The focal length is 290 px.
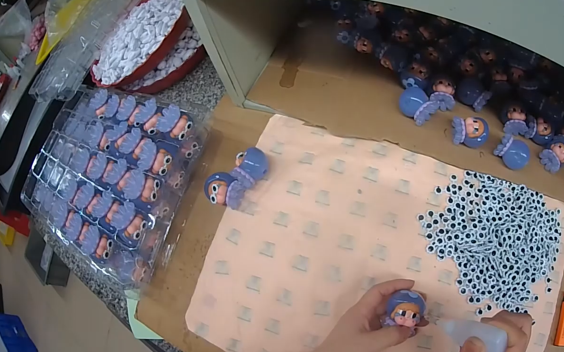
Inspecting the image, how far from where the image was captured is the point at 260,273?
0.343 m

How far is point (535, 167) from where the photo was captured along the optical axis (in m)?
0.300

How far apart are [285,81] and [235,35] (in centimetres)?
11.3

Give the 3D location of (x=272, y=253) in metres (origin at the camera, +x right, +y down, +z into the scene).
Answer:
(-0.014, 0.094, 0.350)

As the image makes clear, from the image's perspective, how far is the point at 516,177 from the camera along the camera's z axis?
30.8 centimetres

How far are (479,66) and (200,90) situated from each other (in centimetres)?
46.3

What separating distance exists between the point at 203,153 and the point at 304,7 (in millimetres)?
328

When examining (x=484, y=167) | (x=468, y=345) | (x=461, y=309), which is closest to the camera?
(x=468, y=345)

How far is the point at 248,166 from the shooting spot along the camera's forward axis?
1.193 feet

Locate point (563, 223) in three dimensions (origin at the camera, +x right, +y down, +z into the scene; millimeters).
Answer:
(400, 61, 268)

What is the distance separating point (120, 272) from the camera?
328mm

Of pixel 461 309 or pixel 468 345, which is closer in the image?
pixel 468 345

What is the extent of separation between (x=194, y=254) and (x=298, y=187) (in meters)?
0.167

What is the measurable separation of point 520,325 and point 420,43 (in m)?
0.408

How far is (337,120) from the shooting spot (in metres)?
0.392

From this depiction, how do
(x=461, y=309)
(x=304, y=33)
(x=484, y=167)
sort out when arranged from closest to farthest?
1. (x=461, y=309)
2. (x=484, y=167)
3. (x=304, y=33)

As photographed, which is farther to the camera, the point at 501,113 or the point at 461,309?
the point at 501,113

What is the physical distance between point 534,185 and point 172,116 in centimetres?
49.6

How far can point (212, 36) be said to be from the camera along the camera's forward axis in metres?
0.308

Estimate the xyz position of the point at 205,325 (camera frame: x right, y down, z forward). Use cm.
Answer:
(-10.7, 18.7, 33.2)

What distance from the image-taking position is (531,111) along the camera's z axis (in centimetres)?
30.8

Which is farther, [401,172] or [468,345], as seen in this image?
[401,172]

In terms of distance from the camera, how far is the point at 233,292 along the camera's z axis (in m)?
0.340
